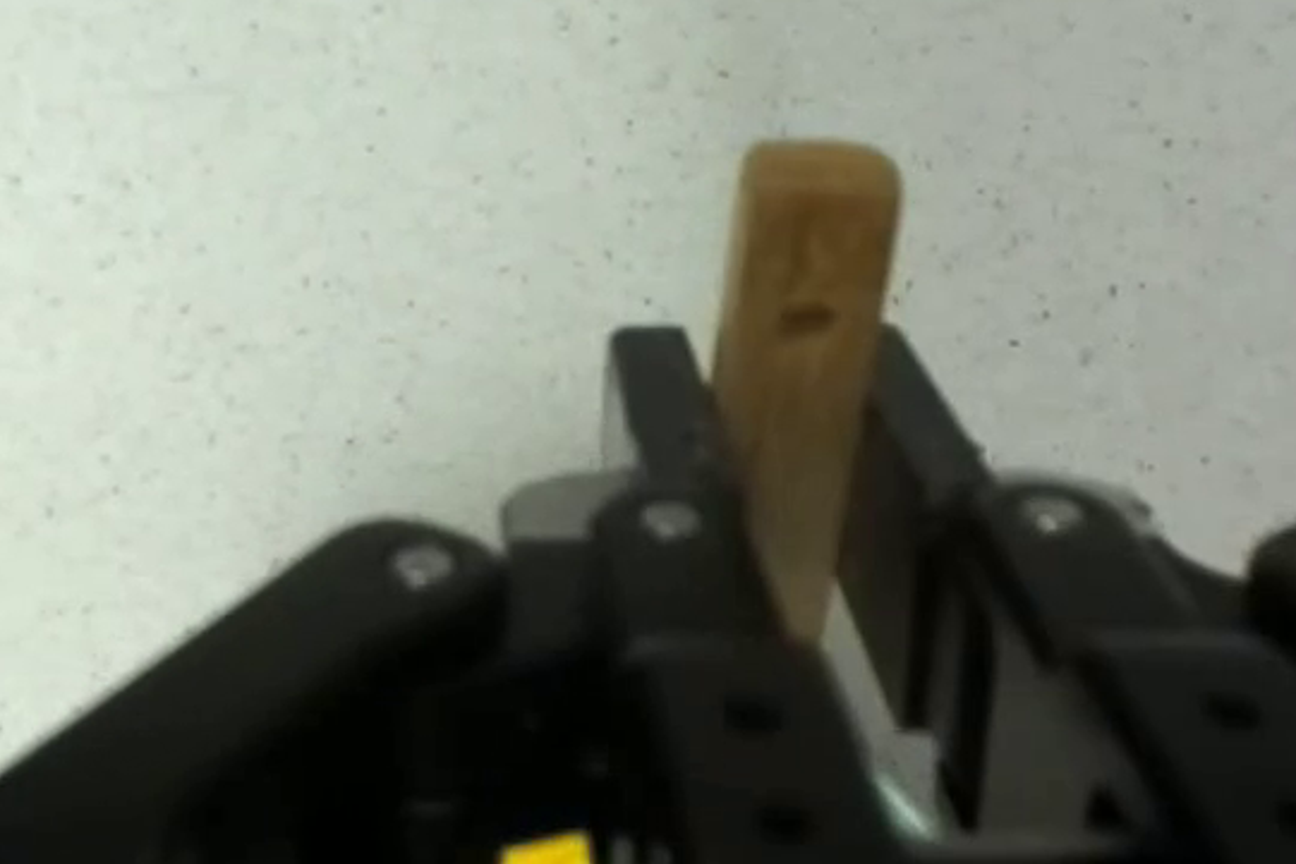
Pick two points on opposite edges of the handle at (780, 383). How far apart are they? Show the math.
True size: about 1.3 cm
Edges: (711, 372), (865, 398)
Apparent size = sqrt((865 - 711)^2 + (398 - 372)^2) = 156 px
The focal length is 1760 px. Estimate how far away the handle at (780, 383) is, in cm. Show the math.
Distance = focal length * true size / apparent size = 1760 * 1.3 / 156 = 14.7 cm
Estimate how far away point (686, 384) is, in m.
0.15
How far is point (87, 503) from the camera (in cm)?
41.1
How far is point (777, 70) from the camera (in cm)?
44.1
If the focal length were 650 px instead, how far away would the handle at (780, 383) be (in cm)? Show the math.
Distance = focal length * true size / apparent size = 650 * 1.3 / 156 = 5.4 cm
